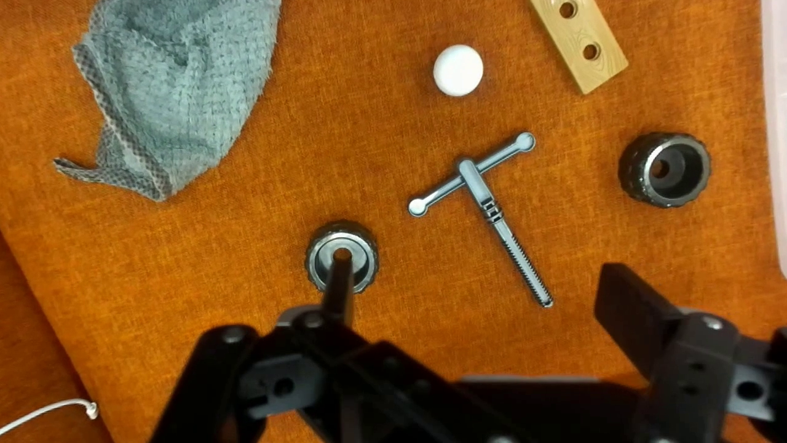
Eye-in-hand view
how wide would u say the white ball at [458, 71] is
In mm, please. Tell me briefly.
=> I'd estimate 37 mm.
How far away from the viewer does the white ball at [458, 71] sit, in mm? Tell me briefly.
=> It's roughly 326 mm from the lens.
